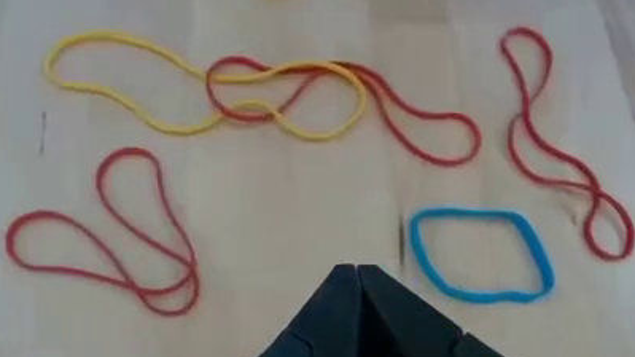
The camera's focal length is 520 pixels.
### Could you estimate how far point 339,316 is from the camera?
79 mm.

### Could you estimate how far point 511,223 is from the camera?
247 mm.

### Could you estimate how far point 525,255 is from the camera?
242 mm.

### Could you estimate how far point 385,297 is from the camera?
88 mm.

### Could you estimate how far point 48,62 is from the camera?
243 mm.

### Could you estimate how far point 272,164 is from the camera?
241 mm.

